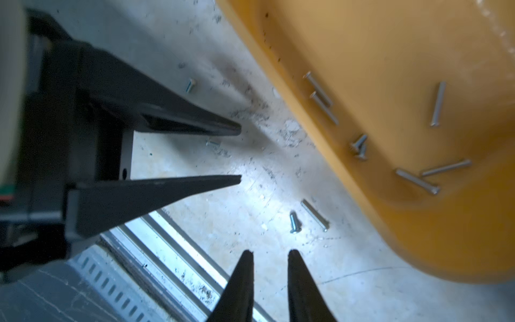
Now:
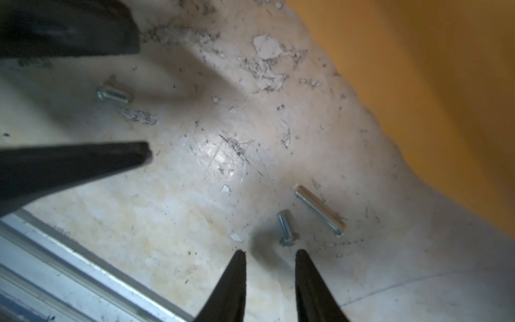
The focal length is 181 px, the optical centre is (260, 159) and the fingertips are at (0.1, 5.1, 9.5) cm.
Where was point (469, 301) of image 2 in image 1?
[410, 290]
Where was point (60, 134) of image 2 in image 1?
[179, 157]
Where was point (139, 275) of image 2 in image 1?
[203, 244]
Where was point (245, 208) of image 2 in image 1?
[271, 209]
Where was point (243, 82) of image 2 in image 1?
[278, 141]
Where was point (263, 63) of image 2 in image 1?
[289, 132]
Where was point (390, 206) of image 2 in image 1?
[357, 218]
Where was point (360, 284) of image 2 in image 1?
[338, 268]
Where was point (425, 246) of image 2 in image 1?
[379, 247]
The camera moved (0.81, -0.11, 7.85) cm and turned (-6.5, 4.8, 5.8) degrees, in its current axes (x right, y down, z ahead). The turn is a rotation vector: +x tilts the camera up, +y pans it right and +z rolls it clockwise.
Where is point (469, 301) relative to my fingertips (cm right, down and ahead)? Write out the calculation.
Same point in image 1: (410, 290)
Lens distortion: small
With the camera's turn undone = (410, 290) rotated by (6.5, -4.8, -5.8) degrees = (387, 242)
Disparity in x = 387 − 469 = -82 px
Pixels from centre = 387 − 260 = 127 px
Depth = (focal length × move right − pixels from centre × move ahead) / disparity = (181 × 0.81 − 127 × 7.85) / (-82) = (146.61 − 996.95) / (-82) = -850.34 / (-82) = 10.4 cm
Right of the camera ≈ 12.1 cm
Down from the camera ≈ 7.7 cm
From the fingertips = (right, down, depth) − fingertips = (12.1, 7.7, 10.4) − (0.1, 5.1, 9.5) = (12.0, 2.6, 0.9) cm
If I closed now, would that point be between the fingertips? no
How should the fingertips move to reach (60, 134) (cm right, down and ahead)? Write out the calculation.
Same point in image 1: (179, 157)
Lens distortion: small
With the camera's turn undone = (179, 157) rotated by (6.5, -4.8, -5.8) degrees = (159, 145)
Disparity in x = 159 − 60 = 99 px
Pixels from centre = 159 − 260 = -101 px
Depth = (focal length × move right − pixels from centre × move ahead) / disparity = (181 × 0.81 − (-101) × 7.85) / 99 = (146.61 − (-792.85)) / 99 = 939.46 / 99 = 9.5 cm
Right of the camera = (x − centre x) × depth / focal length = (60 − 260) × 9.5 / 181 = -10.5 cm
Down from the camera = (y − centre y) × depth / focal length = (134 − 159) × 9.5 / 181 = -1.3 cm
From the fingertips = (right, down, depth) − fingertips = (-10.5, -1.3, 9.5) − (0.1, 5.1, 9.5) = (-10.6, -6.4, 0.0) cm
If I closed now, would that point be between the fingertips? no
